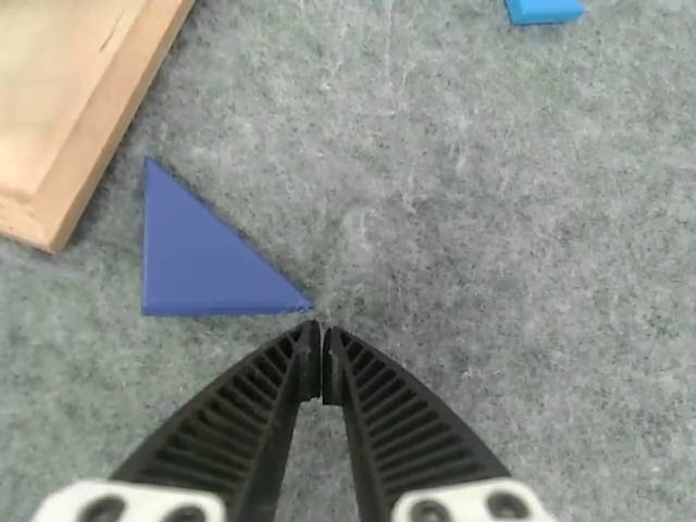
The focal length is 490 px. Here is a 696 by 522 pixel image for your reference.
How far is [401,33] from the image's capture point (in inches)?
7.85

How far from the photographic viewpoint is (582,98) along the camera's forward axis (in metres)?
0.22

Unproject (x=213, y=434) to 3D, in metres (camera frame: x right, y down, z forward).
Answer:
(-0.024, 0.033, 0.091)

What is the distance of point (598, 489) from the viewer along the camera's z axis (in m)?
0.17

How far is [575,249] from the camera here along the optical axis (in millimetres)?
197

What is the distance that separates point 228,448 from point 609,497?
15.1 centimetres

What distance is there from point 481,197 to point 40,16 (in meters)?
0.16

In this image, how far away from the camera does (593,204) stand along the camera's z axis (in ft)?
0.67

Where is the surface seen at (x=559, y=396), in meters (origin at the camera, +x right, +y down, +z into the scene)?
(0.078, 0.051, 0.179)

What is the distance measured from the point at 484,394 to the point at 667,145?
14.7 cm

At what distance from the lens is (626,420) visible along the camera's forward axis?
184 millimetres

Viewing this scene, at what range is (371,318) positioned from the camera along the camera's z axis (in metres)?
0.17

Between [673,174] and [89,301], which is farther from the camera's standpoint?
[673,174]

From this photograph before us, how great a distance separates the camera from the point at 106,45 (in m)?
0.16

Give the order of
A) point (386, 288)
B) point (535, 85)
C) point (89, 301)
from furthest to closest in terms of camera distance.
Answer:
point (535, 85)
point (386, 288)
point (89, 301)

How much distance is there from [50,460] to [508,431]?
14.0 cm

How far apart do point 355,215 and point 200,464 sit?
0.346ft

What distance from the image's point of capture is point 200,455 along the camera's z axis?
0.290 ft

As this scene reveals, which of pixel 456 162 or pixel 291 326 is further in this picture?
pixel 456 162

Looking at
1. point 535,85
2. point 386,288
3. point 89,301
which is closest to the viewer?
point 89,301

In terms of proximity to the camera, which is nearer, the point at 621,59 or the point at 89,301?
the point at 89,301

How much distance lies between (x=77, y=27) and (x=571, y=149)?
0.624ft

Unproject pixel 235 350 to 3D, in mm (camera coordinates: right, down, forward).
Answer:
(-33, 29, 151)
